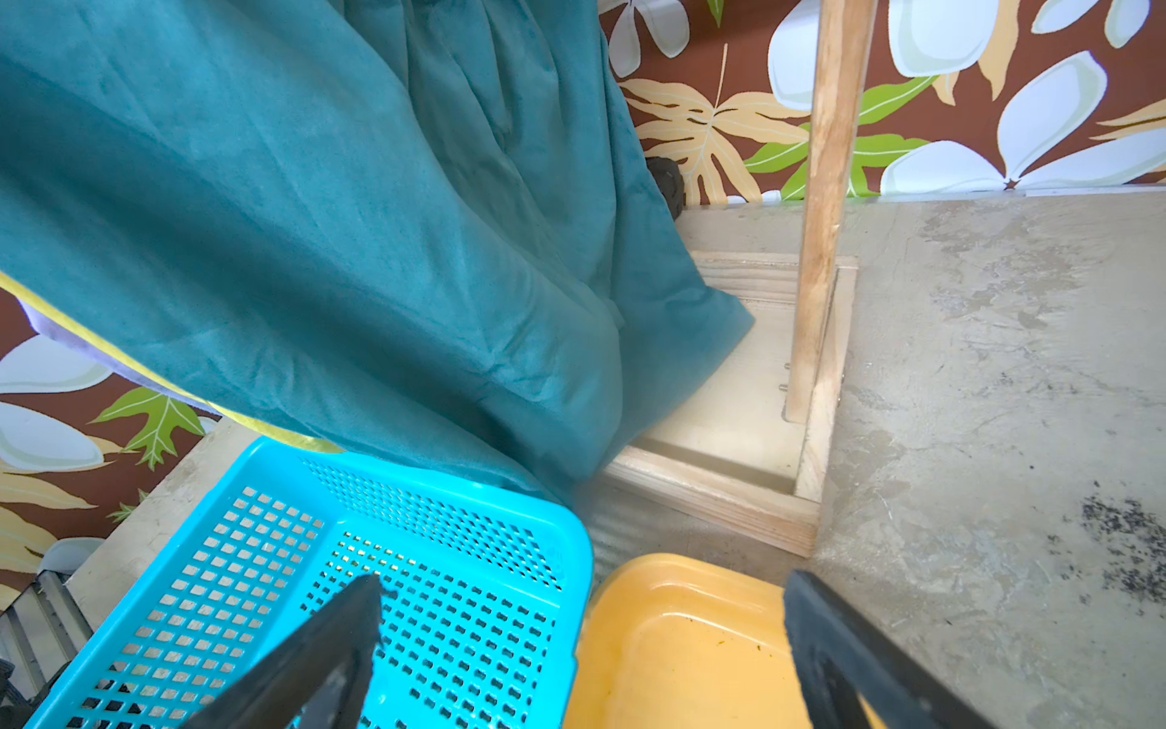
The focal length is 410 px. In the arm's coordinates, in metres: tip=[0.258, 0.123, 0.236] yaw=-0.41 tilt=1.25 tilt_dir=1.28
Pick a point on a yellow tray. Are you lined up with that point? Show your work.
Yellow tray: at (686, 659)
Where the gripper would land if lowered straight down: (694, 713)
Error right in the picture ≈ 0.000 m
Error up in the picture ≈ 0.025 m
Picture right, in the arm's axes = (cos(yaw), sin(yaw)) = (cos(-0.41), sin(-0.41)) = (0.917, -0.399)
Picture up, in the arm's axes = (-sin(yaw), cos(yaw)) = (0.399, 0.917)
Move = error right * picture right + error up * picture up = 0.000 * (0.917, -0.399) + 0.025 * (0.399, 0.917) = (0.010, 0.023) m
Target = tip + move = (0.258, 0.123) + (0.010, 0.023) = (0.268, 0.146) m
Length of the move = sqrt(0.010^2 + 0.023^2) = 0.025 m
Lined up (within 0.02 m)? 0.025 >= 0.02, so no
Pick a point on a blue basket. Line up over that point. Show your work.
Blue basket: at (480, 553)
Where the gripper would land if lowered straight down: (694, 713)
Error right in the picture ≈ -0.147 m
Error up in the picture ≈ 0.092 m
Picture right, in the arm's axes = (cos(yaw), sin(yaw)) = (cos(-0.41), sin(-0.41)) = (0.917, -0.399)
Picture up, in the arm's axes = (-sin(yaw), cos(yaw)) = (0.399, 0.917)
Move = error right * picture right + error up * picture up = -0.147 * (0.917, -0.399) + 0.092 * (0.399, 0.917) = (-0.098, 0.143) m
Target = tip + move = (0.258, 0.123) + (-0.098, 0.143) = (0.160, 0.266) m
Length of the move = sqrt((-0.098)^2 + 0.143^2) = 0.173 m
Lined up already (within 0.02 m)? 0.173 >= 0.02, so no
